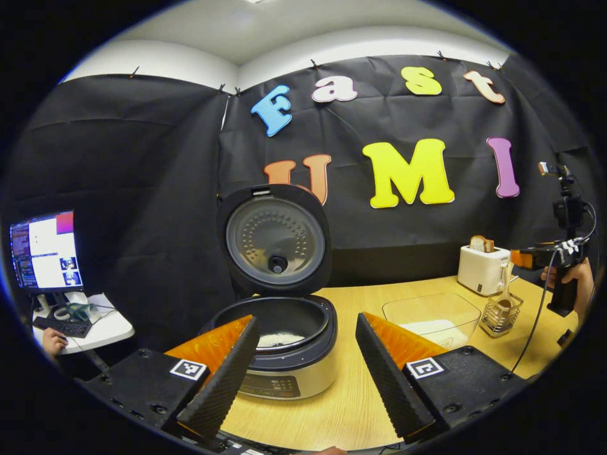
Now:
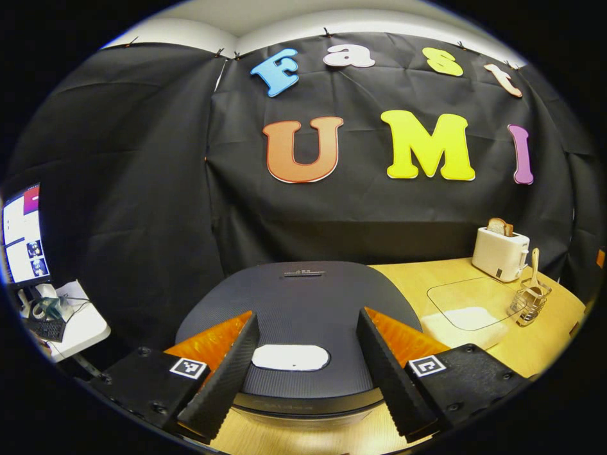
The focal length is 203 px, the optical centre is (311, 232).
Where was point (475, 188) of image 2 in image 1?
[456, 209]
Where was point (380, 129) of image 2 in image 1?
[363, 163]
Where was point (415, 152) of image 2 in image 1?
[395, 182]
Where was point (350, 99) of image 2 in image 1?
[336, 136]
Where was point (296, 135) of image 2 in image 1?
[292, 174]
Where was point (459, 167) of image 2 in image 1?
[438, 191]
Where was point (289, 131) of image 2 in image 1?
[285, 170]
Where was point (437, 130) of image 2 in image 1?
[415, 158]
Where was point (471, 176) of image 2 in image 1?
[451, 198]
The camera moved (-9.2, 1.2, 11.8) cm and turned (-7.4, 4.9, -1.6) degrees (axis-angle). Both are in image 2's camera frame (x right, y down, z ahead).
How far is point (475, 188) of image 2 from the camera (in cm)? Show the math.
Match in image 1: (456, 209)
Lens distortion: too large to triangulate
Depth: about 54.0 cm
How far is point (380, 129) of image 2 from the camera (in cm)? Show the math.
Match in image 1: (363, 163)
Lens distortion: too large to triangulate
Depth: about 60.6 cm
